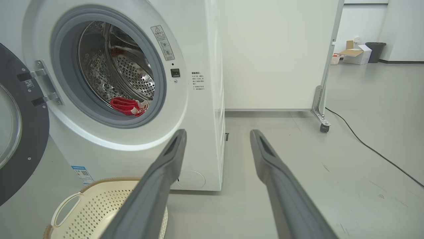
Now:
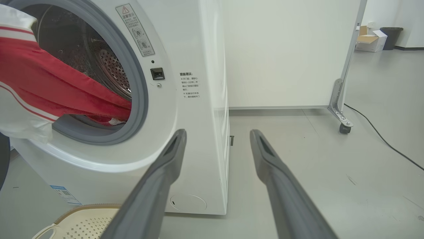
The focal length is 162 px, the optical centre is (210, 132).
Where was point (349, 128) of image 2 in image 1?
[327, 127]
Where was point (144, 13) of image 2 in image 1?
[170, 32]
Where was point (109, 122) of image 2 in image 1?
[131, 110]
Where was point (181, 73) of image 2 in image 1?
[192, 72]
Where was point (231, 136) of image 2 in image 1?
[226, 132]
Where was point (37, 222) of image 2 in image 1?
[55, 200]
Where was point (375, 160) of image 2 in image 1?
[347, 153]
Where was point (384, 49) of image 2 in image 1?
[369, 62]
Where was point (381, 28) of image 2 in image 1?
[366, 43]
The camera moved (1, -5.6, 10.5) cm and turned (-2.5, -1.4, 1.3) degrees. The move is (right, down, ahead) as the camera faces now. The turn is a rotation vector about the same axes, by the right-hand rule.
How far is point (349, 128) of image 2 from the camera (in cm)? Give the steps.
Same point in image 1: (327, 127)
Lens distortion: small
Without the rotation = (327, 127) rotated by (2.5, 1.4, -1.3) degrees = (333, 117)
Disparity in x = 333 - 349 = -16 px
Pixels from centre = 333 - 210 = 123 px
Depth = (focal length * move right - pixels from centre * move ahead) / disparity = (162 * 1 - 123 * 10.5) / (-16) = (162 - 1291.5) / (-16) = -1129.5 / (-16) = 70.6 cm
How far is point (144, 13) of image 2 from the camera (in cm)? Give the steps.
Same point in image 1: (170, 32)
Lens distortion: small
Without the rotation = (170, 32) rotated by (2.5, 1.4, -1.3) degrees = (171, 24)
Disparity in x = 171 - 144 = 27 px
Pixels from centre = 171 - 210 = -39 px
Depth = (focal length * move right - pixels from centre * move ahead) / disparity = (162 * 1 - (-39) * 10.5) / 27 = (162 - (-409.5)) / 27 = 571.5 / 27 = 21.2 cm
